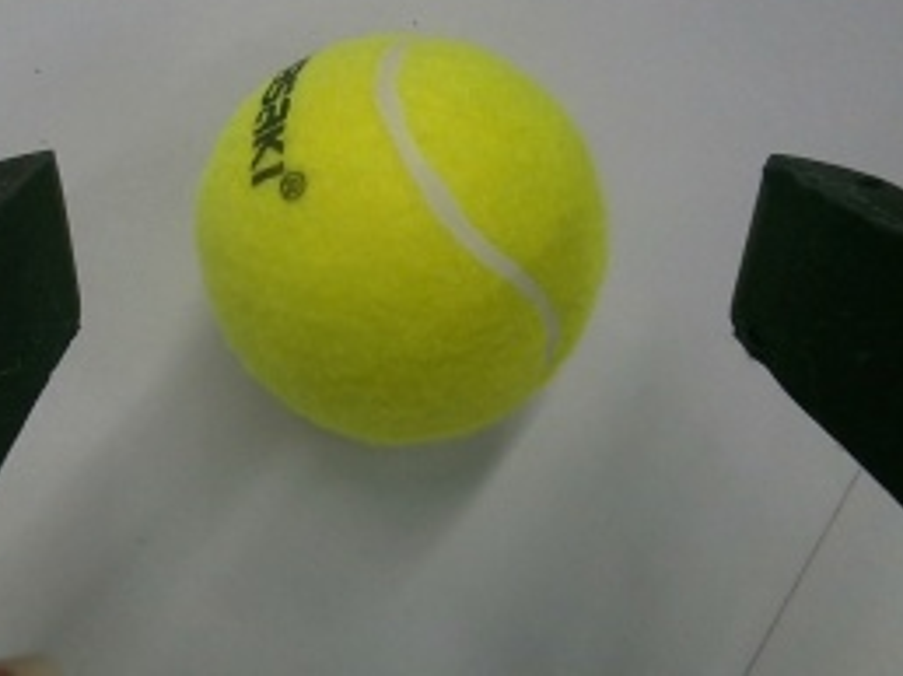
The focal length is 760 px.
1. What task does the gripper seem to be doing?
Getting ready to grasp a tennis ball
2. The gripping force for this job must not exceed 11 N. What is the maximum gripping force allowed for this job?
The maximum gripping force allowed is 11 N.
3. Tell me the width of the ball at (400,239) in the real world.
0.058 meters.
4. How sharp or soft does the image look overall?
The image is slightly soft and grainy, with fine detail a little blurred.
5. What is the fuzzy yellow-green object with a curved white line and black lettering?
A tennis ball
